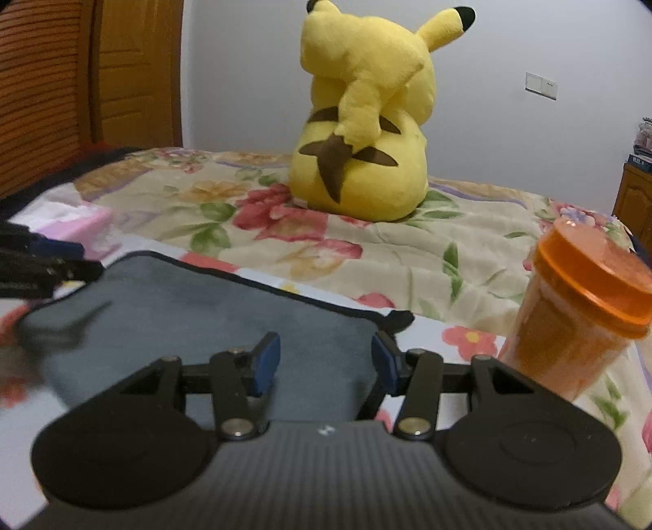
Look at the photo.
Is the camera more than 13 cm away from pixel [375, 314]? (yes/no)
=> Yes
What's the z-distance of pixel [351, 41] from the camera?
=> Estimated at 33.0 cm.
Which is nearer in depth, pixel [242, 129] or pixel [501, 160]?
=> Pixel [501, 160] is nearer.
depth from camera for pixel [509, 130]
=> It's roughly 110.7 cm from the lens.
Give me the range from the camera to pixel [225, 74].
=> It's 136.4 cm away.
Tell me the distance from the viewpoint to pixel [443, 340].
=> That's 23.5 cm.
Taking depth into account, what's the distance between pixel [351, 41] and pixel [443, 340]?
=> About 39.0 cm apart.
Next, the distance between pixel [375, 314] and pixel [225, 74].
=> Estimated: 170.0 cm.
